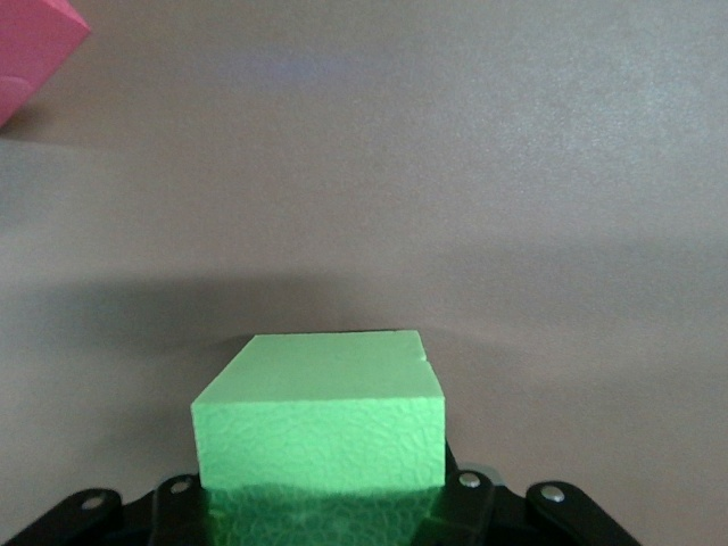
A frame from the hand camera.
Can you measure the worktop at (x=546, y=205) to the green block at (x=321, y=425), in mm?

119

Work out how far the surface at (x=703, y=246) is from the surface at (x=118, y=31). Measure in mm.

236

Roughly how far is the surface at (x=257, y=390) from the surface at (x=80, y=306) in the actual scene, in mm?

110

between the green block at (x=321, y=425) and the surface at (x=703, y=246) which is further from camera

surface at (x=703, y=246)

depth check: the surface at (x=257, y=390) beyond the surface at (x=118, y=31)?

No.

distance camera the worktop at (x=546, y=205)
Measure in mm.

168

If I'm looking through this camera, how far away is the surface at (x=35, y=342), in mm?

180

